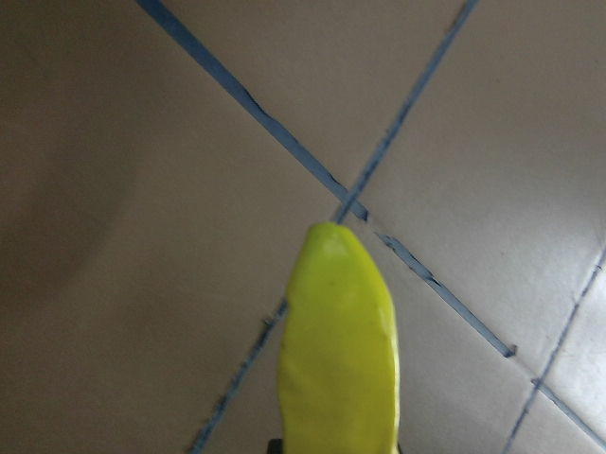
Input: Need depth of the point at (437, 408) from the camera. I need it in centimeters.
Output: 45.6 centimeters.
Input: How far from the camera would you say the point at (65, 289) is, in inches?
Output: 9.9 inches.
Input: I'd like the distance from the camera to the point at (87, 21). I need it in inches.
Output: 9.1 inches.
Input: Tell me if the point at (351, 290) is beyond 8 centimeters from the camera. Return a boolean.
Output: True
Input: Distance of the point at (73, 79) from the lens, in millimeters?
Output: 233 millimeters.
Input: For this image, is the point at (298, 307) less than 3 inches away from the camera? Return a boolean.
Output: False
